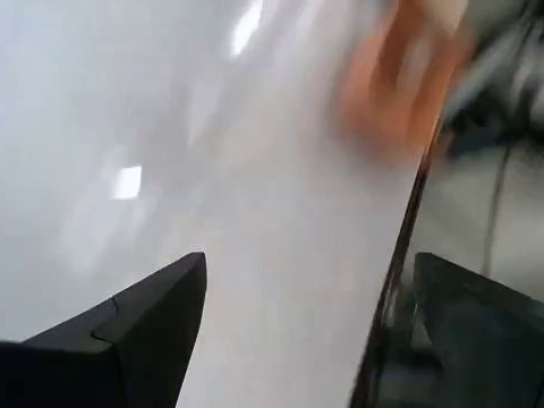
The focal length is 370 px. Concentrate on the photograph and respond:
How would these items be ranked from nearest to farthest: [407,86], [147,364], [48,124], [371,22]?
1. [147,364]
2. [48,124]
3. [407,86]
4. [371,22]

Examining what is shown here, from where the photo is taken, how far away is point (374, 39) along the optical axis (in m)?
0.461

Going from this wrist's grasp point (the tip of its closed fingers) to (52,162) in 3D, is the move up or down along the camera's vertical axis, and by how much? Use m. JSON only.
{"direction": "up", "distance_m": 0.053}

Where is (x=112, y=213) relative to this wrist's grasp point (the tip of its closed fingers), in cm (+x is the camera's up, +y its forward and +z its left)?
(1.2, 19.8, 14.5)

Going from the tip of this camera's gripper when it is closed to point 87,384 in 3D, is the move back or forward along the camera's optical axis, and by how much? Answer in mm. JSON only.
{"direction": "back", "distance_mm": 58}

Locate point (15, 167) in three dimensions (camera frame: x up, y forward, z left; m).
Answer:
(0.028, 0.278, 0.193)

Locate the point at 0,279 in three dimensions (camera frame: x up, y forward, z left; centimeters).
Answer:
(-5.3, 26.0, 19.1)

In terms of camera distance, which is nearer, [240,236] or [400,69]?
[240,236]

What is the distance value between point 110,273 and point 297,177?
21.6cm

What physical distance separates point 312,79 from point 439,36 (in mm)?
205

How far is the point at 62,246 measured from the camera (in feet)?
0.932

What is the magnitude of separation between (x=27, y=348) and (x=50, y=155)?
29.6 cm

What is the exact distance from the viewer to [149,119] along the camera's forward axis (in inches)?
13.35

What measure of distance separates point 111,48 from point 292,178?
21.7 centimetres

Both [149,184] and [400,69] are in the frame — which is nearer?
[149,184]

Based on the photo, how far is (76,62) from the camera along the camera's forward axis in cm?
31.6

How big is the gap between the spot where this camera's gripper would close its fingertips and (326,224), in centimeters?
31.8

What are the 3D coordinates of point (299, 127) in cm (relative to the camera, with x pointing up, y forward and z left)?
(9.0, 43.2, -3.3)

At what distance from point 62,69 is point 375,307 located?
0.403 metres

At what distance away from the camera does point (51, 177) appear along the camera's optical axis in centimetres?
28.9

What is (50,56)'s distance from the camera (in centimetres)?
30.6

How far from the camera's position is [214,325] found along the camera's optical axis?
1.091 feet

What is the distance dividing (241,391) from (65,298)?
0.172m

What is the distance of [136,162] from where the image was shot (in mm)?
325

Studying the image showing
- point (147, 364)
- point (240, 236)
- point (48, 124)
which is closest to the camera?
point (147, 364)

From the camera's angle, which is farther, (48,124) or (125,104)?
(125,104)

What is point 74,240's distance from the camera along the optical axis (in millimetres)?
288
